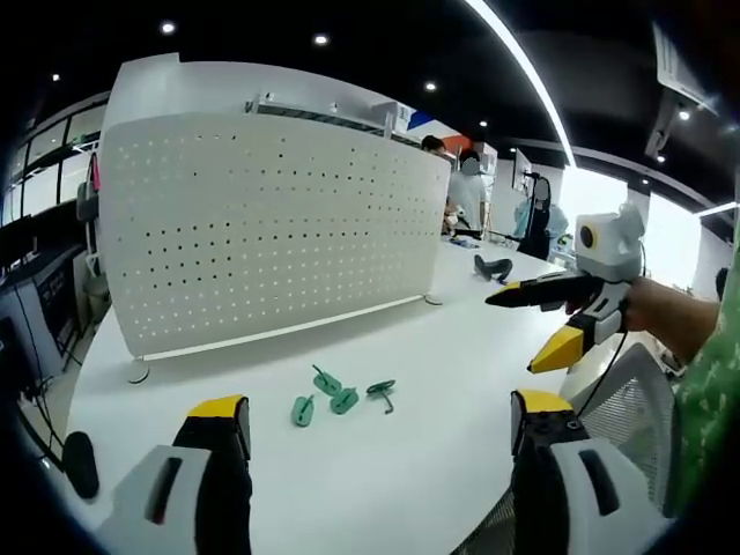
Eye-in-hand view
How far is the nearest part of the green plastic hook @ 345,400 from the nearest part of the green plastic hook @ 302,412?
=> about 24 millimeters
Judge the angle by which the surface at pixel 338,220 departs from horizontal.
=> about 90 degrees
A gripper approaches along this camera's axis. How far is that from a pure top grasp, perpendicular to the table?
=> about 70 degrees
